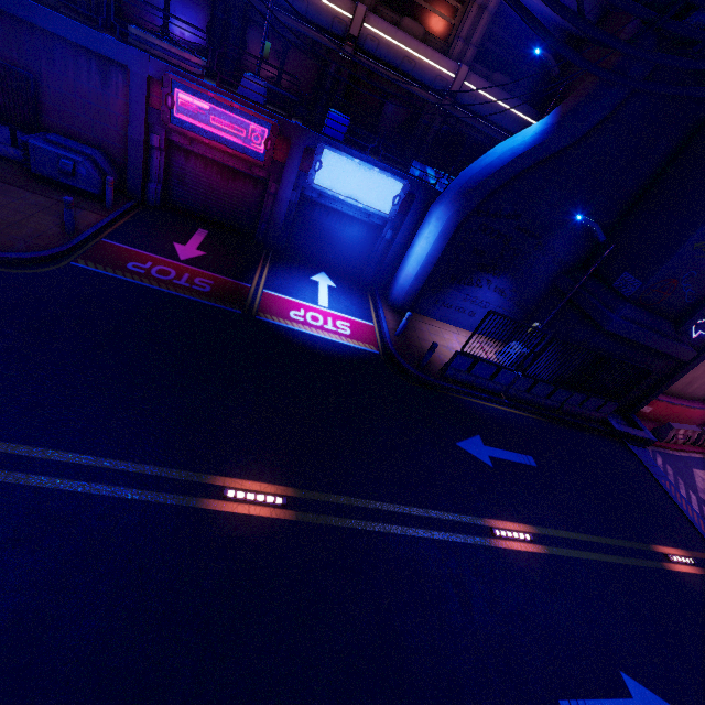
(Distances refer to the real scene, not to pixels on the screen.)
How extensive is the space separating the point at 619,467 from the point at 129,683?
15202mm

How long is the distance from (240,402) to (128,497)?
2964mm

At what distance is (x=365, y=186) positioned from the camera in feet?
45.0

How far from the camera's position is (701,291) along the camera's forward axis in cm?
1245

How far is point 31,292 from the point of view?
8430mm

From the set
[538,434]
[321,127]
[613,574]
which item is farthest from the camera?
[321,127]

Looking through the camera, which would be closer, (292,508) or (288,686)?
(288,686)

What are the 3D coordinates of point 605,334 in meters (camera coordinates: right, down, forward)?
(9.19, -0.66, 12.82)

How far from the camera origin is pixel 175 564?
5.50m

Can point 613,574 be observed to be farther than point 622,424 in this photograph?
No

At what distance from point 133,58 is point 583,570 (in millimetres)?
19338

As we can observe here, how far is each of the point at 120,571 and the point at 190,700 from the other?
1.93 meters

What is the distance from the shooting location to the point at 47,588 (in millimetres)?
4746

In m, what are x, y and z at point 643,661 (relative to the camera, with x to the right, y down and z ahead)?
(6.11, 6.47, 7.39)

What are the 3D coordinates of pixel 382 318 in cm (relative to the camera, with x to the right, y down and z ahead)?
(121, -134, 1409)

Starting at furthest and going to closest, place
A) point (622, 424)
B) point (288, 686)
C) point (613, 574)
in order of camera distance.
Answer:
point (622, 424) → point (613, 574) → point (288, 686)

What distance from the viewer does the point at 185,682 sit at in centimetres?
459

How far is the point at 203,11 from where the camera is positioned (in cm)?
1516

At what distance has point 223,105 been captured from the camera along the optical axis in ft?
38.6

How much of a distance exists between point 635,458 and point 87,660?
17.3 metres

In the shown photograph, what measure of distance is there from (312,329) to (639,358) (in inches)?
499

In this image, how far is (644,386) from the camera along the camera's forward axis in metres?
15.2

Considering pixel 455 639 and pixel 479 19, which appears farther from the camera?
pixel 479 19
